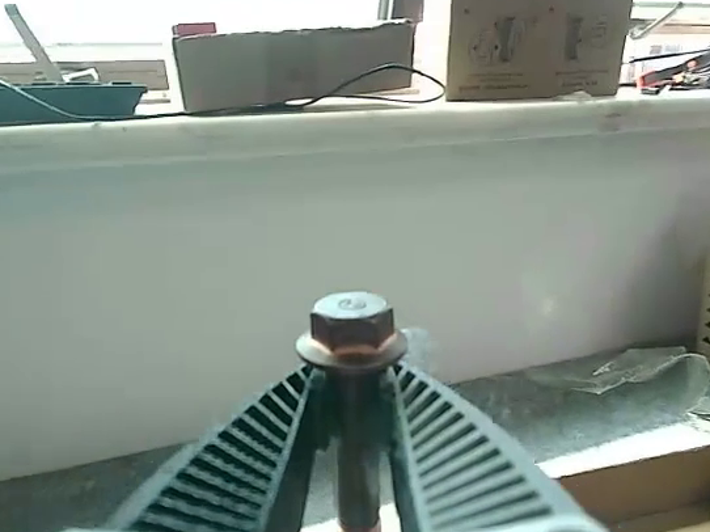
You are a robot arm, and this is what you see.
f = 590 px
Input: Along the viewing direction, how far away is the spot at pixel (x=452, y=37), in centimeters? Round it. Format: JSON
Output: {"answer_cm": 50}
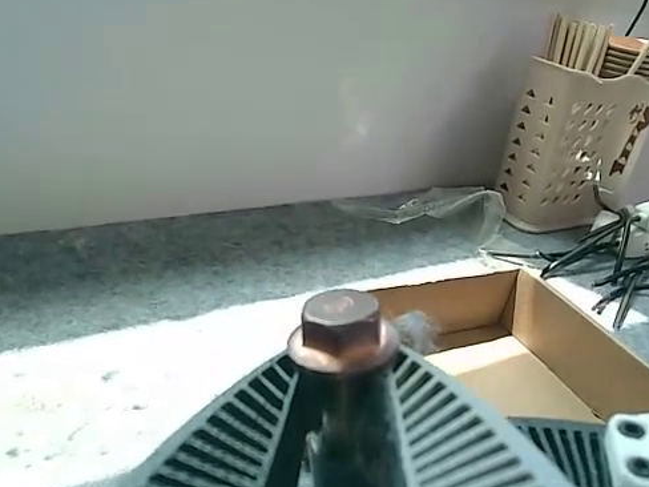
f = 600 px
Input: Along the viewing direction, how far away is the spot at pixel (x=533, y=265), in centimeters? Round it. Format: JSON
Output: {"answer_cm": 53}
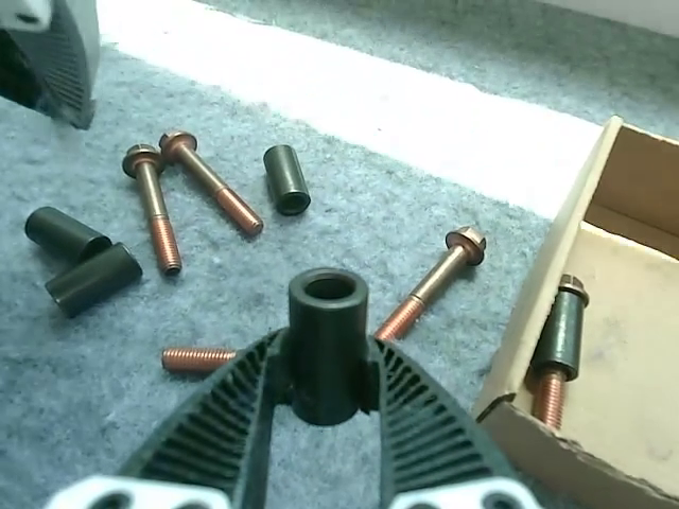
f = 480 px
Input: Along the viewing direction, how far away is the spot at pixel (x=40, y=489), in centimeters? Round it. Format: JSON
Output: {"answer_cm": 16}
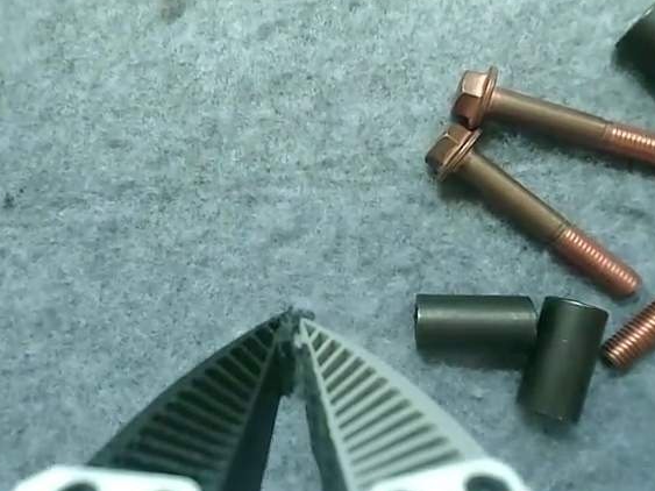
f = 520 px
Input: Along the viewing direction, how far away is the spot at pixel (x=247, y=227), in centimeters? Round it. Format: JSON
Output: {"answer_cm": 18}
